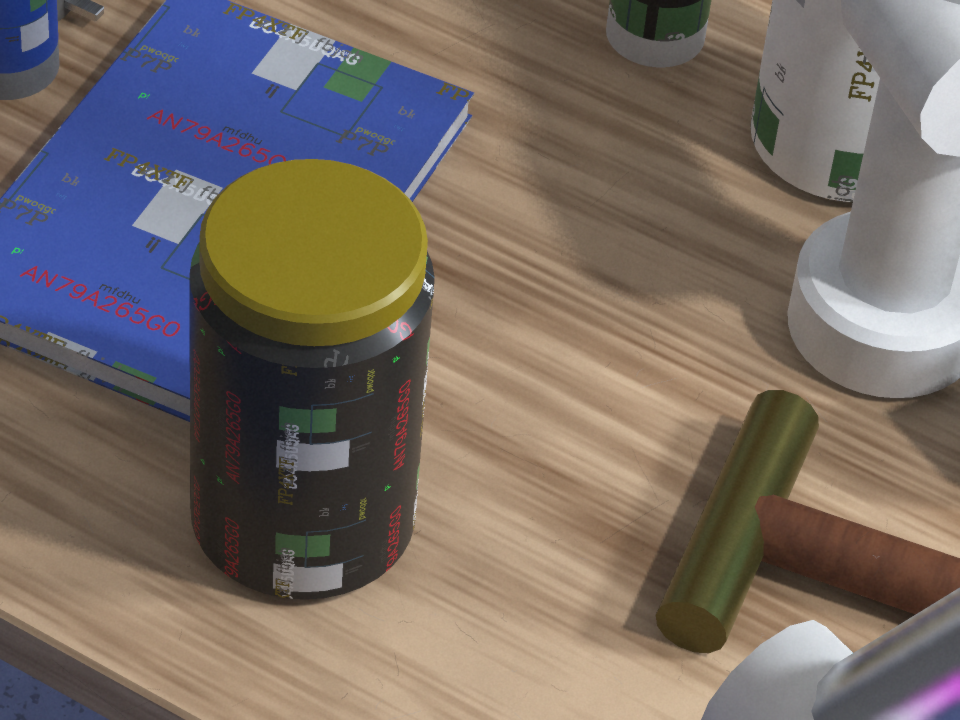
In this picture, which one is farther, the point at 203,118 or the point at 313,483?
the point at 203,118

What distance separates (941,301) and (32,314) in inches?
13.68

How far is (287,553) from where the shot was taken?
1.115m

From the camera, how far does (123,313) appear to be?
3.970 ft

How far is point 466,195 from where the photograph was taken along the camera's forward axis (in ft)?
4.213

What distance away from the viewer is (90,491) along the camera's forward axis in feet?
3.835

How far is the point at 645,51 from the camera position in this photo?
1.337m

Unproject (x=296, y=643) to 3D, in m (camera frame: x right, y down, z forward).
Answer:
(-0.065, 0.101, 1.129)

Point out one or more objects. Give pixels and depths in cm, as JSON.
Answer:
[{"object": "jar", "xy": [308, 377], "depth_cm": 104.5}]

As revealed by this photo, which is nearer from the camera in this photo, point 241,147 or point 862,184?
point 862,184

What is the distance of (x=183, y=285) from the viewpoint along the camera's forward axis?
1.222m

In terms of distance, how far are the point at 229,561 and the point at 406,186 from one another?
0.203 meters

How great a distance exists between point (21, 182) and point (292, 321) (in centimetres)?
26.0

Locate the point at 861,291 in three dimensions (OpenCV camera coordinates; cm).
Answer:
(14.6, -2.6, 120.9)

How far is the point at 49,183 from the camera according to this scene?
1254mm

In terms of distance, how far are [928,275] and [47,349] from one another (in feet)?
1.100

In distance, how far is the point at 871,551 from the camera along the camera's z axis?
114.3cm

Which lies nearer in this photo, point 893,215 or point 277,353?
point 277,353
